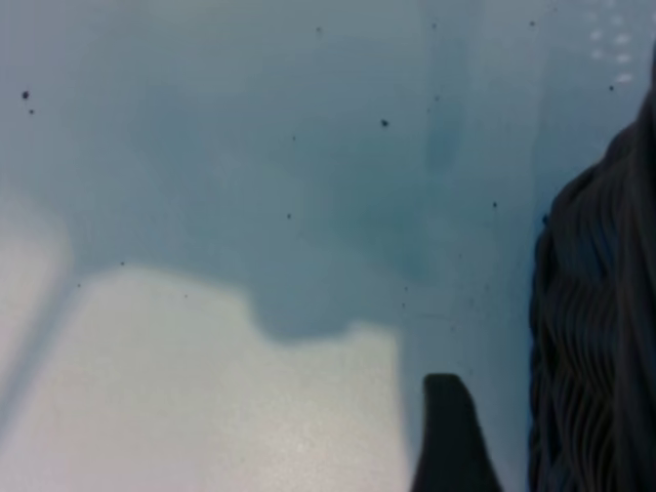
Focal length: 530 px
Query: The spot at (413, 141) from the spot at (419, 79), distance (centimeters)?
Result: 1.5 centimeters
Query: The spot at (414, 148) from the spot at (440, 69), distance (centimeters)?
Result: 1.9 centimeters
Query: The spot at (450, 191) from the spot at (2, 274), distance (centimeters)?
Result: 10.7 centimeters
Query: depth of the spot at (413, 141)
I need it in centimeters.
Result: 12.7 centimeters
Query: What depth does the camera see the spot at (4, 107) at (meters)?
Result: 0.119 meters
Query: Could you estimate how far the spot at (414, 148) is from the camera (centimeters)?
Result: 12.7 centimeters
